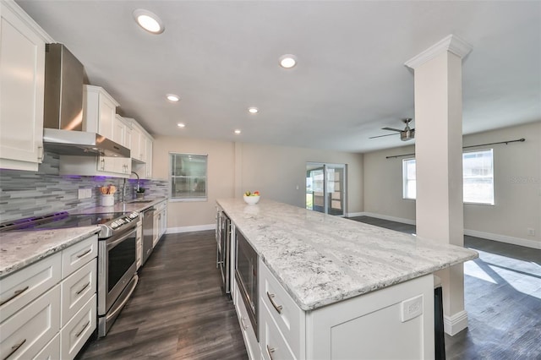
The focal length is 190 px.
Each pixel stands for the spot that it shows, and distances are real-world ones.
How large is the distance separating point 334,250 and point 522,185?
5298 mm

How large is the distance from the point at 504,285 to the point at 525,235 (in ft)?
8.19

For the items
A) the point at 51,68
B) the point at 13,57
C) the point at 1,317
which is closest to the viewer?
the point at 1,317

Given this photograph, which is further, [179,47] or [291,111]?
[291,111]

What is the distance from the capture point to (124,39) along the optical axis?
1.49m

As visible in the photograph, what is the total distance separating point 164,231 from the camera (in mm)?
4453

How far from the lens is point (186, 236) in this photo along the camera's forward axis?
4402mm

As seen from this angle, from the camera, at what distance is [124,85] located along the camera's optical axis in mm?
2203

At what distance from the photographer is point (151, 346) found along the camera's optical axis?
1.49m

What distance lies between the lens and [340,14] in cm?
126

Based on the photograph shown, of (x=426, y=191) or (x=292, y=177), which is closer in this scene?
(x=426, y=191)

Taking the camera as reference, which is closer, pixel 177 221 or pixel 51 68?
pixel 51 68

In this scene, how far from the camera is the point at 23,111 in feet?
4.03

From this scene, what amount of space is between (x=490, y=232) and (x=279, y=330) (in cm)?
579

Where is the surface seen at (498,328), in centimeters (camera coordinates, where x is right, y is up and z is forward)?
(199, -130, 168)

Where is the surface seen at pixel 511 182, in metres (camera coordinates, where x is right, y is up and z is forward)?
(4.84, -0.04, 3.85)

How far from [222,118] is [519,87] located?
3919 millimetres

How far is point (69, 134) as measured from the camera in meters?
1.49

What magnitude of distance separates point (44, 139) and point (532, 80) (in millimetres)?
4650

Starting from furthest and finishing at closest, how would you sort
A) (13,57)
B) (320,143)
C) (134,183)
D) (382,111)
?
(320,143), (134,183), (382,111), (13,57)

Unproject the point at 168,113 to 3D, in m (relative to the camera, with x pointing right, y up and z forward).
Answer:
(-1.65, 1.08, 3.12)

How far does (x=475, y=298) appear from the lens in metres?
2.09

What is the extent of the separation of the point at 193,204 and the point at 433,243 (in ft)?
15.7
